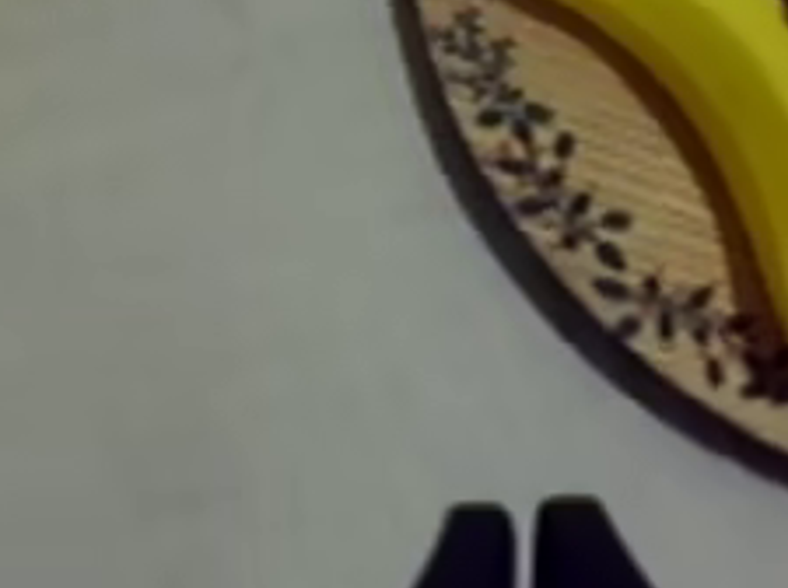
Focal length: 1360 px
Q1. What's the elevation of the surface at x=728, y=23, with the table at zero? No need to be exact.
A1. 38 mm

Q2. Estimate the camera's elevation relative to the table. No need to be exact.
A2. 310 mm

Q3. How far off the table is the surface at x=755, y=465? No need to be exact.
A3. 0 mm

